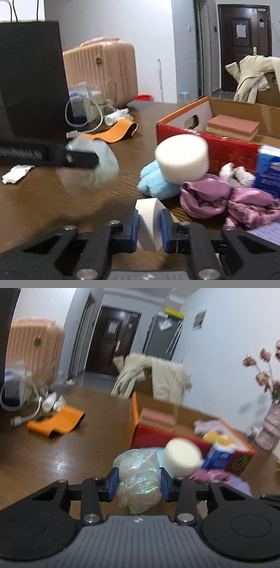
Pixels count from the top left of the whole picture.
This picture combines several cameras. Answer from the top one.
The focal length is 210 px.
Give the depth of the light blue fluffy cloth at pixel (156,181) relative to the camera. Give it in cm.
25.1 cm or so.
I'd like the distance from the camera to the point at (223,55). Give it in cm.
421.2 cm.
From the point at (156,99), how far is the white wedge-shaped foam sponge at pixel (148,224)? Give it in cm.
I get 305.9 cm.
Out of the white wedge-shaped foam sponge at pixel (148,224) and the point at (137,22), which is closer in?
The white wedge-shaped foam sponge at pixel (148,224), I think.
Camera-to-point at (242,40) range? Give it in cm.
That's 381.4 cm.
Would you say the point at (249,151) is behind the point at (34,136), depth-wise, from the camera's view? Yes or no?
No
